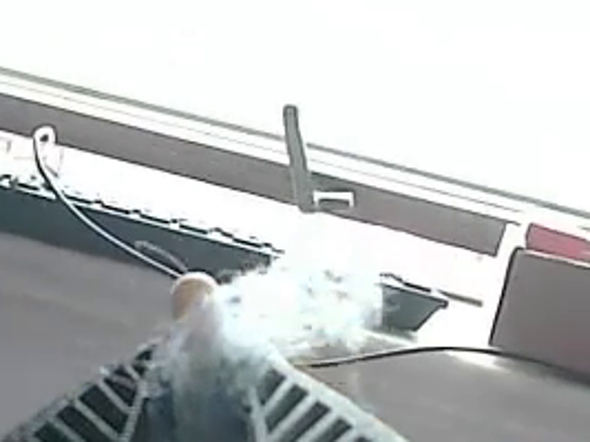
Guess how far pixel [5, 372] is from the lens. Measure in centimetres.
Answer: Approx. 53.7 centimetres.
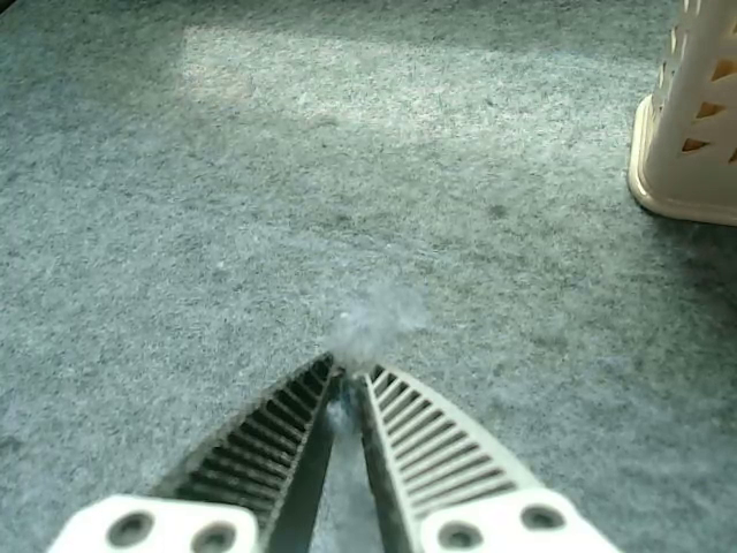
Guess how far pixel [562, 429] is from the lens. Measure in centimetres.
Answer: Approx. 17.2 centimetres.
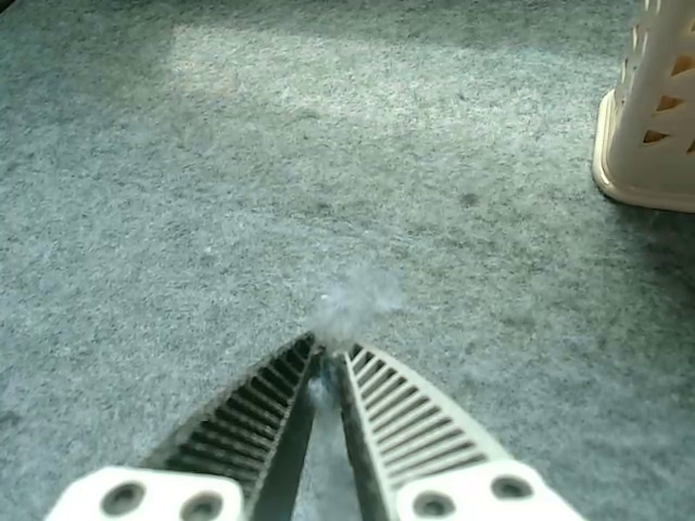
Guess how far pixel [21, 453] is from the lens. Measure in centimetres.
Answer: Approx. 19.5 centimetres.
